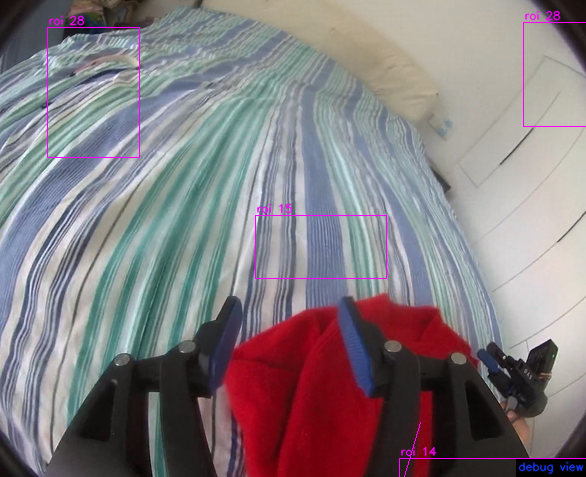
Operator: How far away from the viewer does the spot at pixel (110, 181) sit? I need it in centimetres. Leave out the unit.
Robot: 17.9
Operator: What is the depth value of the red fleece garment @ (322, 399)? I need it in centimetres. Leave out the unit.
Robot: 15.5
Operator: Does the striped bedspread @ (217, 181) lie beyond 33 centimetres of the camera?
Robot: Nope.
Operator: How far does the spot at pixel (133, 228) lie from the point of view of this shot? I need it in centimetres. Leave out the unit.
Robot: 16.9
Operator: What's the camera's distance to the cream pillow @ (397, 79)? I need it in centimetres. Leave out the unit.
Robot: 111.1
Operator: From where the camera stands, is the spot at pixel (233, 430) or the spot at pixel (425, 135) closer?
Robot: spot at pixel (233, 430)
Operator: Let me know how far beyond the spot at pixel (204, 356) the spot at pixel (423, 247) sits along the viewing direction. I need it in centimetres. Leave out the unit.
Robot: 34.3
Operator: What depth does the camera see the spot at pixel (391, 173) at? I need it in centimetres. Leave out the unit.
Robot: 64.5
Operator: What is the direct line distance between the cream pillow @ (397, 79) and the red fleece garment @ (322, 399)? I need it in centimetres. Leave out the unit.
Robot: 162.0
